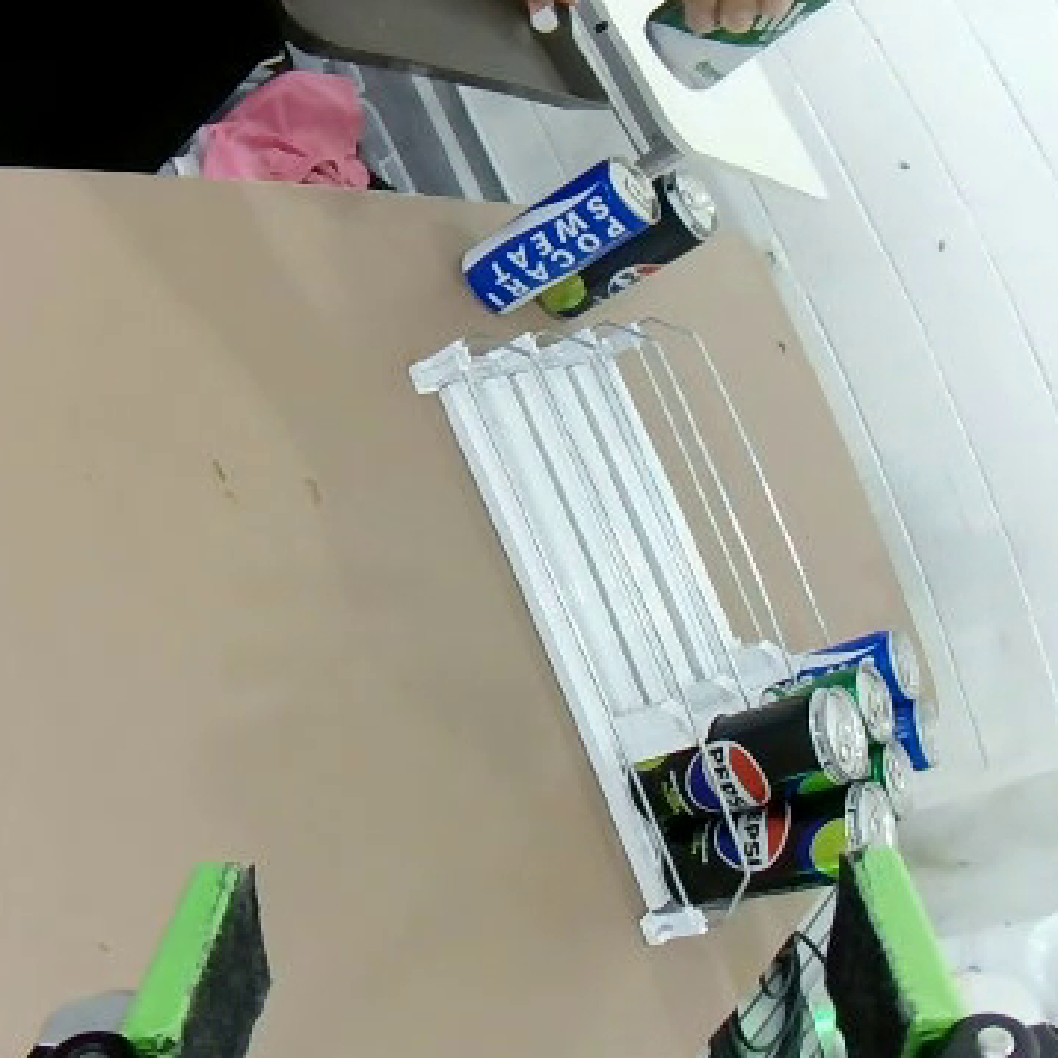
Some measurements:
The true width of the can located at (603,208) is 2.0in.
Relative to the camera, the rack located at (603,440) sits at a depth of 29.2in.
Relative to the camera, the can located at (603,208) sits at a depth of 25.1in.
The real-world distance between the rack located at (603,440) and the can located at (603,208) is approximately 6.8in.
